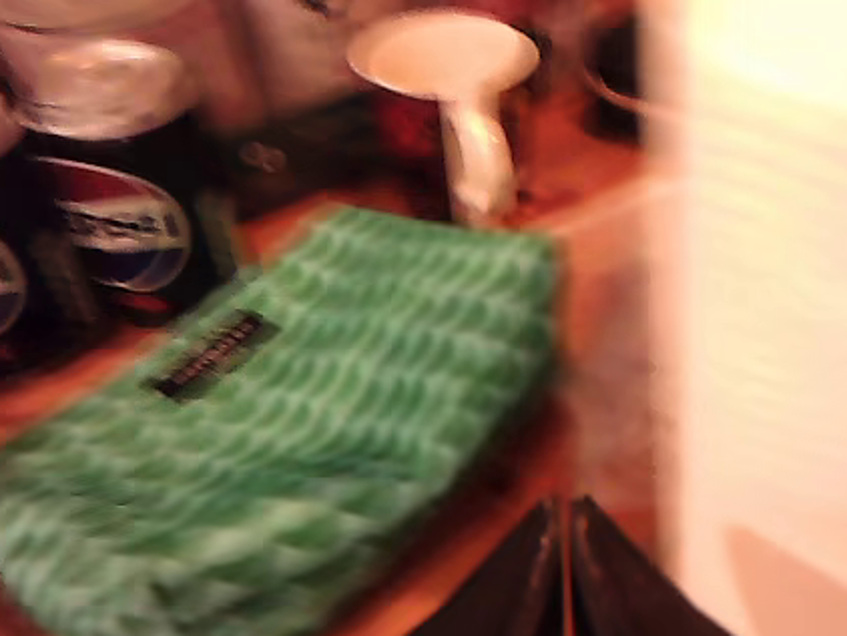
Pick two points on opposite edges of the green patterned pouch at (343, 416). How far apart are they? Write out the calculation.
True span ≈ 20.9 cm
Edges: (40, 625), (557, 269)
Span in the image = √((557 − 40)² + (625 − 269)²) = 628 px
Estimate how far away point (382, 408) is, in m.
0.333
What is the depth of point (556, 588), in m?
0.112
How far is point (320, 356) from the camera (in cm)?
36.9
